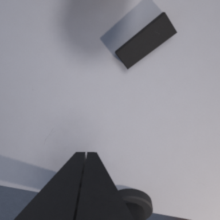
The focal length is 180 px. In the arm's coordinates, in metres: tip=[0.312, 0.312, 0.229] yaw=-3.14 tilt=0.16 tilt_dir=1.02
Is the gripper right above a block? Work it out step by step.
Block: at (146, 40)
Going straight down, the gripper lands at: (104, 76)
Error right in the image ≈ 0.050 m
Error up in the image ≈ 0.050 m
Image right, in the arm's axes = (cos(yaw), sin(yaw)) = (cos(-3.14), sin(-3.14)) = (-1.000, -0.002)
Image up, in the arm's axes = (-sin(yaw), cos(yaw)) = (0.002, -1.000)
Move = error right × image right + error up × image up = 0.050 × (-1.000, -0.002) + 0.050 × (0.002, -1.000) = (-0.050, -0.050) m
Target = tip + move = (0.312, 0.312) + (-0.050, -0.050) = (0.262, 0.262) m
Length of the move = √((-0.050)² + (-0.050)²) = 0.071 m
Lined up (within 0.02 m)? 0.071 ≥ 0.02, so no
